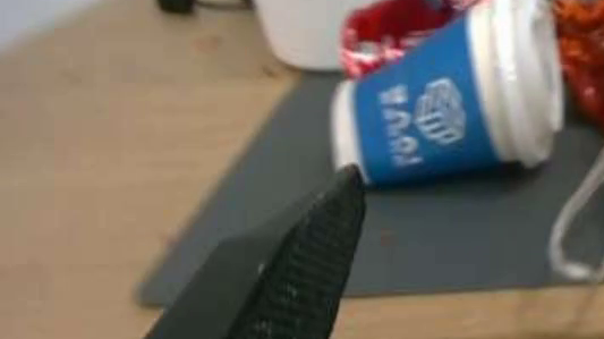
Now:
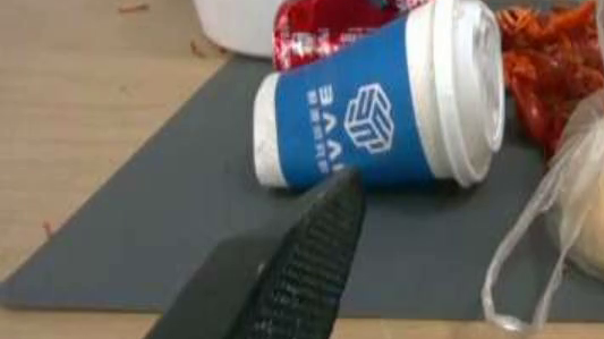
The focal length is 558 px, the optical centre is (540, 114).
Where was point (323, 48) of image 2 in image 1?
[387, 54]
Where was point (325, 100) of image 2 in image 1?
[399, 99]
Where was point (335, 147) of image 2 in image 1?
[410, 142]
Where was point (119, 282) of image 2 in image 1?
hidden
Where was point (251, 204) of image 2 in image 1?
hidden
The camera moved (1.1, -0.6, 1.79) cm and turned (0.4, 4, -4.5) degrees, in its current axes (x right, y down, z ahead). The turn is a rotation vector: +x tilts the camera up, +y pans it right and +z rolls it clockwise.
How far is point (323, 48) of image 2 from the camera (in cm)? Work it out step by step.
Match in image 1: (387, 54)
Lens distortion: small, but non-square pixels can throw off triangulation
Estimated depth ≈ 36.1 cm
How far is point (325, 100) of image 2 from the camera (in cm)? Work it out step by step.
Match in image 1: (399, 99)
Lens distortion: small
Without the rotation = (399, 99) rotated by (-0.4, -4, 4.5) degrees = (358, 90)
Disparity in x = 358 - 325 = 33 px
Pixels from centre = 358 - 540 = -182 px
Depth = (focal length * move right - pixels from centre * move ahead) / disparity = (558 * 1.1 - (-182) * 1.79) / 33 = (613.8 - (-325.78)) / 33 = 939.58 / 33 = 28.5 cm
